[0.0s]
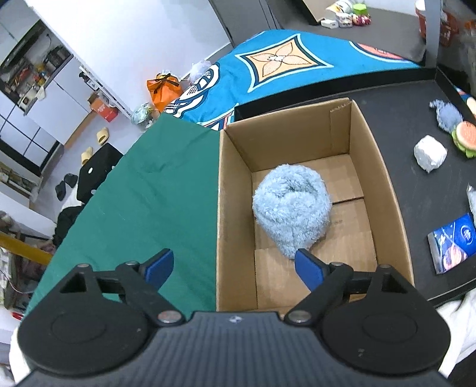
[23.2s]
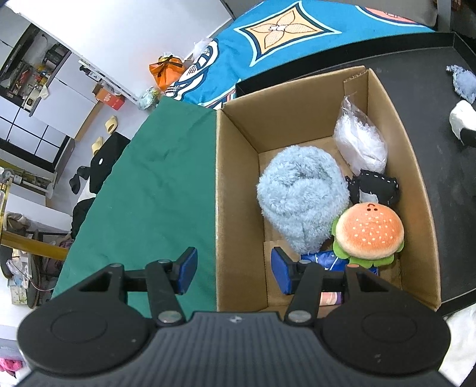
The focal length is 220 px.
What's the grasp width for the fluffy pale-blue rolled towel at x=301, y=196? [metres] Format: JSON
{"answer_m": 0.066}

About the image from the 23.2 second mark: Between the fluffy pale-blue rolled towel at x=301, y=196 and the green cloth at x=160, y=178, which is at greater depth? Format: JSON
{"answer": "green cloth"}

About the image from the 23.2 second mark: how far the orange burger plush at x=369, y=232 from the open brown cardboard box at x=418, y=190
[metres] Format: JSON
{"answer_m": 0.045}

